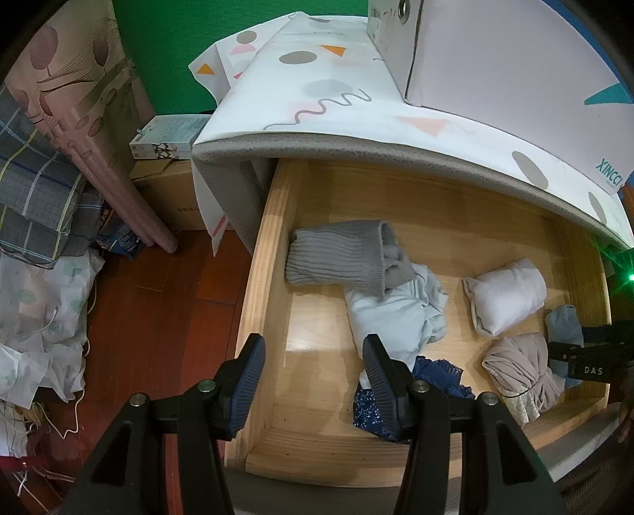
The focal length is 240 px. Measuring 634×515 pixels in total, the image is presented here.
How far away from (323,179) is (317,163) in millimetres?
27

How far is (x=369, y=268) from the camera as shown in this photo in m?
0.168

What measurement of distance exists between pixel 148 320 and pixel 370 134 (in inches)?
27.24

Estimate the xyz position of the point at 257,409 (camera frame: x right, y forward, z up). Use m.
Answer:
(-0.037, 0.143, -0.092)

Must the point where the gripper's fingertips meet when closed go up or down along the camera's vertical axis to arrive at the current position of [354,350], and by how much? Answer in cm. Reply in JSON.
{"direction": "down", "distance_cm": 3.5}

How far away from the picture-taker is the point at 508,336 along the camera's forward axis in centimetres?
19.8

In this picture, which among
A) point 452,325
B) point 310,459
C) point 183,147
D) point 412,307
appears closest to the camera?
point 310,459

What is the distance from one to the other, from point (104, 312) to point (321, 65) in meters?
0.857

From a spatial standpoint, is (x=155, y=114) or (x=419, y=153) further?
(x=155, y=114)

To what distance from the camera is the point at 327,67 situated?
139 mm

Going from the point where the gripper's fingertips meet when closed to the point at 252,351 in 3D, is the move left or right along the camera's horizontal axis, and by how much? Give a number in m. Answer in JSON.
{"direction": "left", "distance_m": 0.026}

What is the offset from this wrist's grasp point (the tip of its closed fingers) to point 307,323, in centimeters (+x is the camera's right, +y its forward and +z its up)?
(-0.5, 8.7, -1.1)

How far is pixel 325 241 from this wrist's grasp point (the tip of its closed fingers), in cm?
7.6

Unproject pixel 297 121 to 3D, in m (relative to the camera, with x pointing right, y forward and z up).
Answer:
(-0.008, 0.111, 0.080)

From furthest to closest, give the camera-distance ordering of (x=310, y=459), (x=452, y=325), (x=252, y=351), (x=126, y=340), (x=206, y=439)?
(x=126, y=340), (x=452, y=325), (x=310, y=459), (x=252, y=351), (x=206, y=439)

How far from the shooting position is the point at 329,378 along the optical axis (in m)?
0.200

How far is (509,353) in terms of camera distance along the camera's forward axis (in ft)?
0.541

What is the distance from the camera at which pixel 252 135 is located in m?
0.112

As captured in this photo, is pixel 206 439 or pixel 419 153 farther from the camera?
pixel 419 153

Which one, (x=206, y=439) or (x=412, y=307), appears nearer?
(x=206, y=439)

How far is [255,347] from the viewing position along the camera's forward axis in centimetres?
10.1

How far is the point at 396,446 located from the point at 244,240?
224 millimetres

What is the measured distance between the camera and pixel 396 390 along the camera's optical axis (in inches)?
2.82

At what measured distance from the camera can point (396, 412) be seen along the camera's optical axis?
0.065 metres

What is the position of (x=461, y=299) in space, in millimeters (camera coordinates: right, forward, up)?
(153, 219, -28)

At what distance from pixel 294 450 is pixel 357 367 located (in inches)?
3.65
